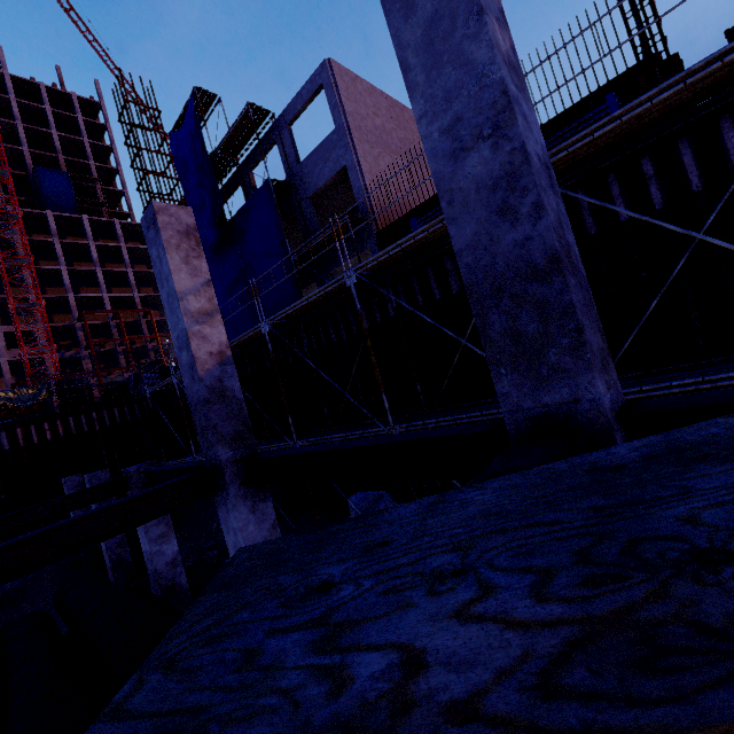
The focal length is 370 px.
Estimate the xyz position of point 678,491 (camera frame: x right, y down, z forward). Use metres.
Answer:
(0.96, 0.38, 1.13)

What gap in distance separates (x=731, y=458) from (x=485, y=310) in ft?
4.86

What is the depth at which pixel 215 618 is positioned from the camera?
1155mm

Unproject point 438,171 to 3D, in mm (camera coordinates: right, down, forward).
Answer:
(496, -1353, 2539)

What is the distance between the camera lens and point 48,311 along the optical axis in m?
51.4

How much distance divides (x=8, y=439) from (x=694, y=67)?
83.6 feet

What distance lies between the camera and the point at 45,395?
62.3 ft

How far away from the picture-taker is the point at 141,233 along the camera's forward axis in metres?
61.9

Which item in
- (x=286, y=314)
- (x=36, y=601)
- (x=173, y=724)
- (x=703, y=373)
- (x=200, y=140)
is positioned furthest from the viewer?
(x=200, y=140)

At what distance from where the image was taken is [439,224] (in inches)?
282

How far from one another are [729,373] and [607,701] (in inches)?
242

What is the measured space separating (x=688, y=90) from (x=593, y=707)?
766cm

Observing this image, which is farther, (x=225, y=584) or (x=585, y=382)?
(x=585, y=382)

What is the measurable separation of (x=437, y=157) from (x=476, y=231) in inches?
23.6

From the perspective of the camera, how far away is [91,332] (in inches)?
2142

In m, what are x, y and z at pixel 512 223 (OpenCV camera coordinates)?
(0.90, -0.89, 2.28)

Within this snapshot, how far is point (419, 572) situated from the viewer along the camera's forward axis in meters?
1.09

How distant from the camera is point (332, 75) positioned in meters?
16.7

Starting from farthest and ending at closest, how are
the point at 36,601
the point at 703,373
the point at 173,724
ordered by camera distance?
1. the point at 36,601
2. the point at 703,373
3. the point at 173,724

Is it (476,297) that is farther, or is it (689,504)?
(476,297)

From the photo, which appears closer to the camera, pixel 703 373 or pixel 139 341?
pixel 703 373

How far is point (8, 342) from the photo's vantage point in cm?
4772

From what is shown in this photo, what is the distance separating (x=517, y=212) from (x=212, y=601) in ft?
8.16
